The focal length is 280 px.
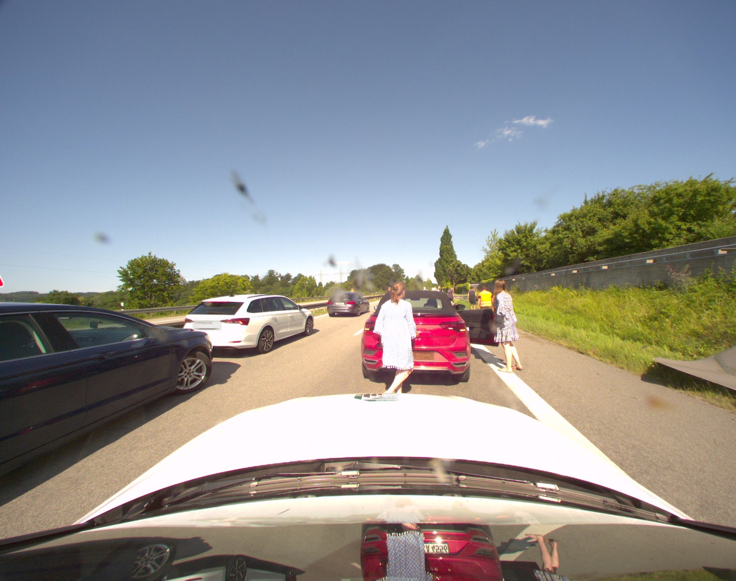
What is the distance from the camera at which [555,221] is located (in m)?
18.5

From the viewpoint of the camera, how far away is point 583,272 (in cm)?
1461

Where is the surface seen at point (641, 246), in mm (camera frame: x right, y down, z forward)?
(12416, -1936, 12727)

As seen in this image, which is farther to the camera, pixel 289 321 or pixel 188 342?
pixel 289 321

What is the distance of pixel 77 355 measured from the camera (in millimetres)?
2612

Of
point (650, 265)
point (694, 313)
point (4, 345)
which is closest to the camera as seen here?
point (4, 345)

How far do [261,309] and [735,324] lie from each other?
36.6ft

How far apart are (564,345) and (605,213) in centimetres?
1321

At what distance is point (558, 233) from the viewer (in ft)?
57.7

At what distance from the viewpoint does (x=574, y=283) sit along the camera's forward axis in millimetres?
15942

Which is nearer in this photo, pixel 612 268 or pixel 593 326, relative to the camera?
pixel 593 326

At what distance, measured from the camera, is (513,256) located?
2532 cm

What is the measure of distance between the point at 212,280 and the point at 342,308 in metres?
33.9

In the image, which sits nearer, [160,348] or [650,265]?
[160,348]

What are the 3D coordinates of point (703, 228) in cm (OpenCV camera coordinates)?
(1289, -233, 1074)

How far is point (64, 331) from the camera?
8.72 ft

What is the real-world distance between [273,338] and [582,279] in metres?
16.3

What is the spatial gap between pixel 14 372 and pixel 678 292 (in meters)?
14.3

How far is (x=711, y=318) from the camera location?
22.0ft

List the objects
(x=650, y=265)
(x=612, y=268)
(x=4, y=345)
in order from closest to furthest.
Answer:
(x=4, y=345), (x=650, y=265), (x=612, y=268)

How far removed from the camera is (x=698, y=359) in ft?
19.0

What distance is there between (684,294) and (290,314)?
11.9 m

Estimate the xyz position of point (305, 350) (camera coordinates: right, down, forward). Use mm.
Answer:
(-1718, 1552, 7003)
